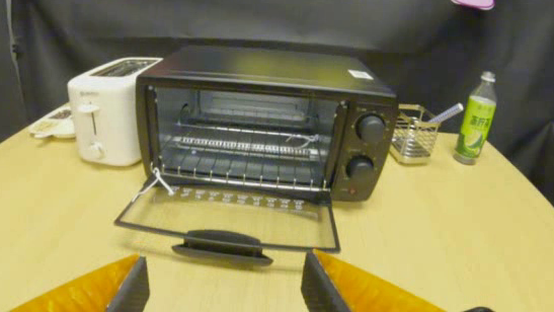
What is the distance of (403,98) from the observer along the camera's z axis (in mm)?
840

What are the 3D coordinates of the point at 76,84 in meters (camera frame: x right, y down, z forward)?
(-0.300, -0.123, 0.424)

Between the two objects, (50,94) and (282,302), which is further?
(50,94)

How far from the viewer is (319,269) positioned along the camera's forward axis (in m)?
0.134

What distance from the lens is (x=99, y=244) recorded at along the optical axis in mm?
350

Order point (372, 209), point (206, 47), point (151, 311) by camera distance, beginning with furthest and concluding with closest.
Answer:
point (206, 47)
point (372, 209)
point (151, 311)

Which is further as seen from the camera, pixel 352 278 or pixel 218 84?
pixel 218 84

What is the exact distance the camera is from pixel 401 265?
0.363m

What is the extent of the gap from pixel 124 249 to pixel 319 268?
30.1 centimetres

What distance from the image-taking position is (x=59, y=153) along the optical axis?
1.687 feet

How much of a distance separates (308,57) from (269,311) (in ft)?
1.443

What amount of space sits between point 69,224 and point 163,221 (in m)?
0.132

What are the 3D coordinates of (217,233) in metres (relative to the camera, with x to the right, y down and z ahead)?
(-0.062, 0.095, 0.341)

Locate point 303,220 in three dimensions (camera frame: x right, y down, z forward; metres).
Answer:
(0.036, 0.098, 0.432)

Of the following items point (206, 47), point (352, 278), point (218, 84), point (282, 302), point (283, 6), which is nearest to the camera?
point (352, 278)

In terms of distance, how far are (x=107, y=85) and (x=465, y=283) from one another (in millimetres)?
572

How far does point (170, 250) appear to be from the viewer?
0.360 m

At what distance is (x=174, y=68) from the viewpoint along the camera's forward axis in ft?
1.347

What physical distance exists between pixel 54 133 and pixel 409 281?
663 millimetres

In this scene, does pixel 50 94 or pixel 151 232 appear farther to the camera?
pixel 50 94

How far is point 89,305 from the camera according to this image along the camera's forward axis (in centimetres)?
9.0

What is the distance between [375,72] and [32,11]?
0.993 m

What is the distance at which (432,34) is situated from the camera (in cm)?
75.0
